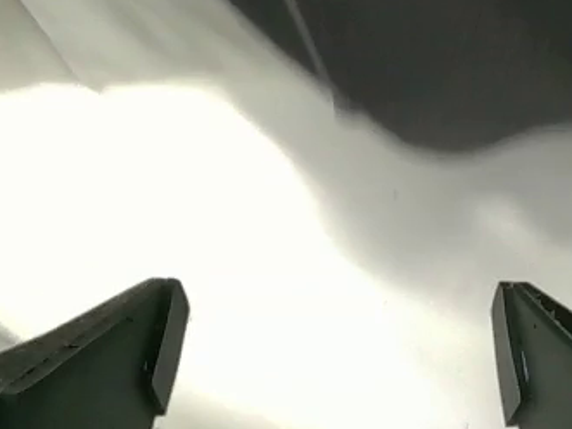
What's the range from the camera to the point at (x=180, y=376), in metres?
0.426 m.

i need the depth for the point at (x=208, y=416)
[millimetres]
Maybe 416 mm.

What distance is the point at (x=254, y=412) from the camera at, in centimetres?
40.3 cm, roughly.

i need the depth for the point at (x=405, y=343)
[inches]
Depth: 14.4 in.

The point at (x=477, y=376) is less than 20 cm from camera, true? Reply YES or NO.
NO

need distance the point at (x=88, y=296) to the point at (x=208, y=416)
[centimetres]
~11.5 cm

